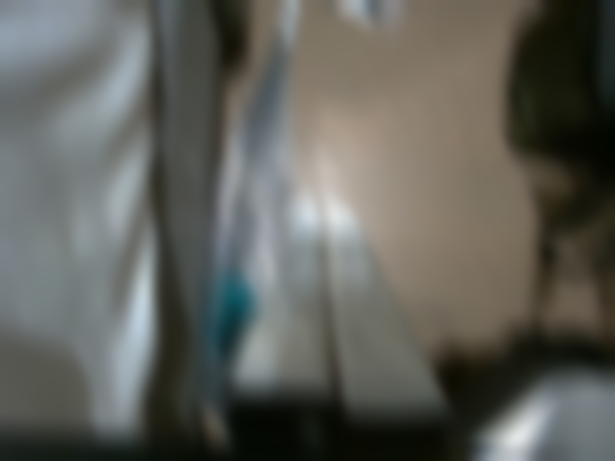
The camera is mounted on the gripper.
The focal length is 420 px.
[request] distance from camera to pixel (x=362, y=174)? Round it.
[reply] 63 cm.
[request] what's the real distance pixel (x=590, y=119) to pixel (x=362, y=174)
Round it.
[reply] 28 cm.
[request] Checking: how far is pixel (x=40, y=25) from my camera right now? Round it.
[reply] 16 cm.
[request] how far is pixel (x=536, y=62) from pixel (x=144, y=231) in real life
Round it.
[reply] 56 cm.
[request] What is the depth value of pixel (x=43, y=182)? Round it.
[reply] 16 cm.
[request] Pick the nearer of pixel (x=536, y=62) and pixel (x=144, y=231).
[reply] Pixel (x=144, y=231).
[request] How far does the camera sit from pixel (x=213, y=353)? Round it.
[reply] 51 cm.
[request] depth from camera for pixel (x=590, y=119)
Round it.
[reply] 48 cm.
